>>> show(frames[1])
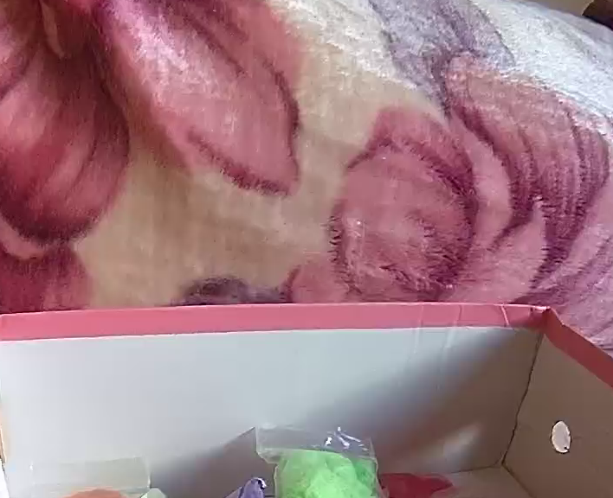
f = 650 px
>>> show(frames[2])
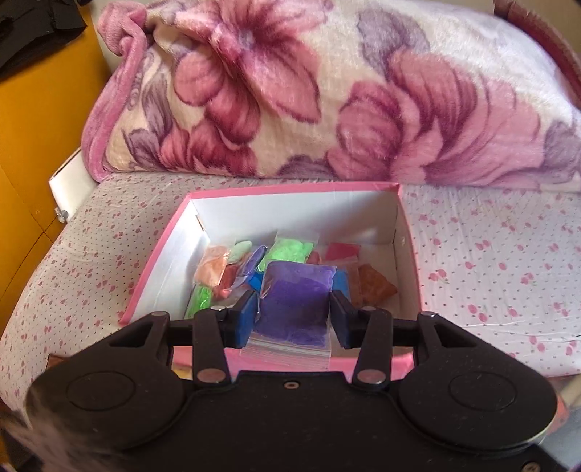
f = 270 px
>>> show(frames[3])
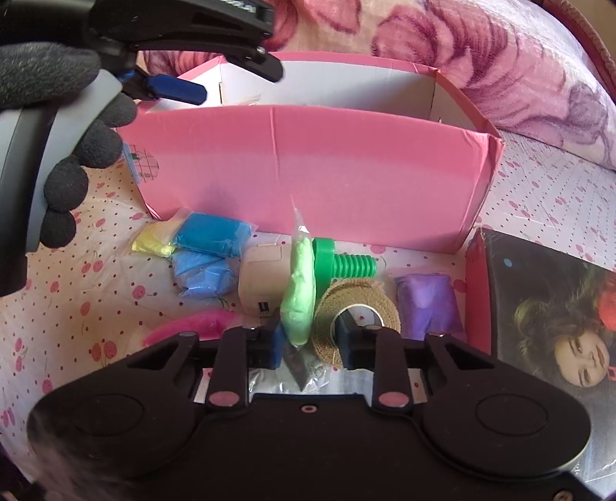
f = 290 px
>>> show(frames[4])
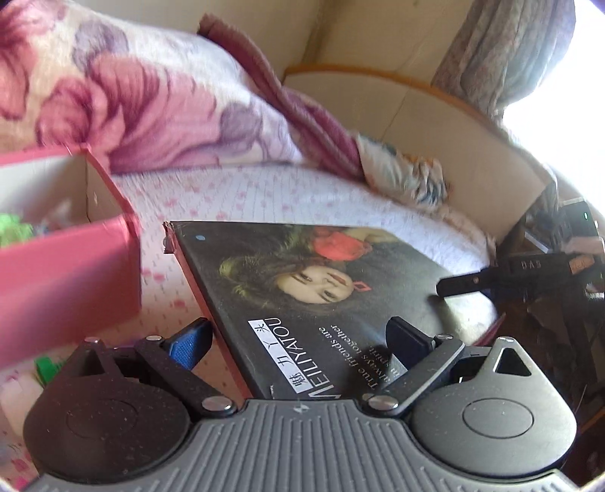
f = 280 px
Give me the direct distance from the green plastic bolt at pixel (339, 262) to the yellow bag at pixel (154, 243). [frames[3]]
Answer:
About 0.138 m
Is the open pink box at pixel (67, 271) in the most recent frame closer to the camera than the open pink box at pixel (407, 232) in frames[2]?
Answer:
Yep
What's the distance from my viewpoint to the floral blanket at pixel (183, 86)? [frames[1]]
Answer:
About 0.406 m
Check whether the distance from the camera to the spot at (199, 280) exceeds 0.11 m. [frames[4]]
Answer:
Yep
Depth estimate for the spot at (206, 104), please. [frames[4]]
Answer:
About 0.482 m
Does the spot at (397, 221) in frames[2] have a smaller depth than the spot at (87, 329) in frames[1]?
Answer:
Nope
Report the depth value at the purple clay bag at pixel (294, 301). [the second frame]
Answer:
About 0.135 m
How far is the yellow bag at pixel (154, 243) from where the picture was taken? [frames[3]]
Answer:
About 0.195 m
